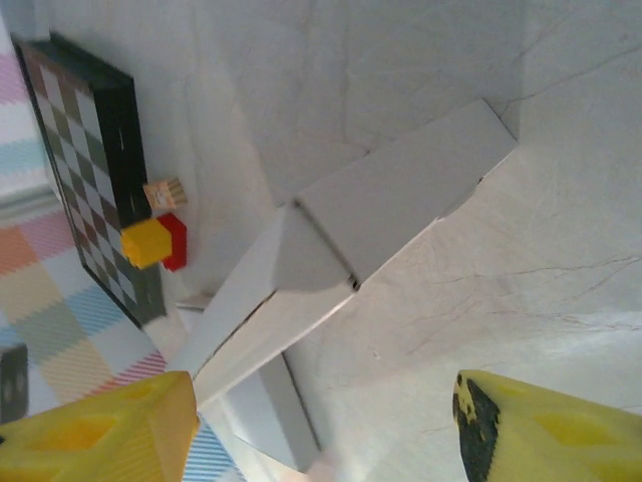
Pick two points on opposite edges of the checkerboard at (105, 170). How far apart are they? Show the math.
Real span ≈ 35.6 cm
Edge pixels: (68, 43), (149, 318)
Span in the image = √((149 − 68)² + (318 − 43)²) = 287 px
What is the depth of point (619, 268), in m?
0.172
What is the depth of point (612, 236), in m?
0.169
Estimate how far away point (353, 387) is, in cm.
34.6
